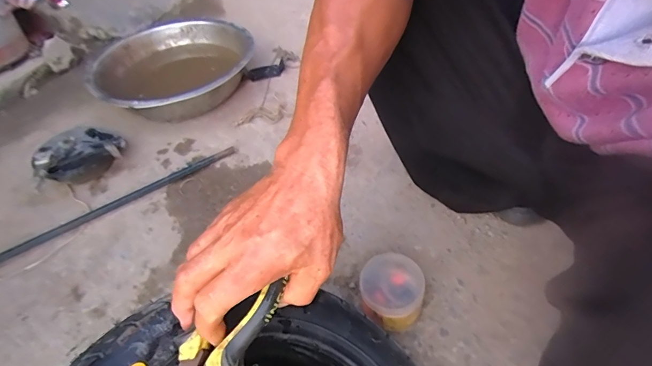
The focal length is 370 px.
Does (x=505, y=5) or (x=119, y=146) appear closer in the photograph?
(x=505, y=5)

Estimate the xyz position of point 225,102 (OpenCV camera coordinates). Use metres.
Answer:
(-0.237, -0.191, 0.874)

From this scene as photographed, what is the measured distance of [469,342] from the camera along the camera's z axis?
0.496 meters

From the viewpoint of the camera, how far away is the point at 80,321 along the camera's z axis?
0.556 m

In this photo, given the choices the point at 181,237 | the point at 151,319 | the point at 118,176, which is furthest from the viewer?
the point at 118,176

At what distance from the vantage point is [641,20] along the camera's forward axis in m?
0.185

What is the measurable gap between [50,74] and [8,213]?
1.996 feet

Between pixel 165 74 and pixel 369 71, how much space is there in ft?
2.730

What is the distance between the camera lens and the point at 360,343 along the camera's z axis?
393mm

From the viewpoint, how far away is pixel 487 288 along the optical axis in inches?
21.35

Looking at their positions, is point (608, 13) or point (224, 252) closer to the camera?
point (608, 13)

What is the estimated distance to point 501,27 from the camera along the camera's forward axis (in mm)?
363

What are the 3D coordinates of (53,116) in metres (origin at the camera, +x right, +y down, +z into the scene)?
(-0.645, -0.158, 0.878)

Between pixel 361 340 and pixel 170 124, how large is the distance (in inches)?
26.78

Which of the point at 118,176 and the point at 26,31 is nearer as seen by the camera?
the point at 118,176

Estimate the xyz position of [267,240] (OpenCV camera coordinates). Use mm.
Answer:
(-42, 41, 264)

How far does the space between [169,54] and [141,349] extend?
919 millimetres

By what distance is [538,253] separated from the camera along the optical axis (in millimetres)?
568

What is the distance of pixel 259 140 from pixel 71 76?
743 mm

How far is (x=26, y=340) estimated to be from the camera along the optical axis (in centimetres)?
54.3

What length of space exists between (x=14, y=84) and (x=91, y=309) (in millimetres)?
908

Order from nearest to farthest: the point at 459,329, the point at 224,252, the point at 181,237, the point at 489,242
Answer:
1. the point at 224,252
2. the point at 459,329
3. the point at 489,242
4. the point at 181,237

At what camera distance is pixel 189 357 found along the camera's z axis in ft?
0.930
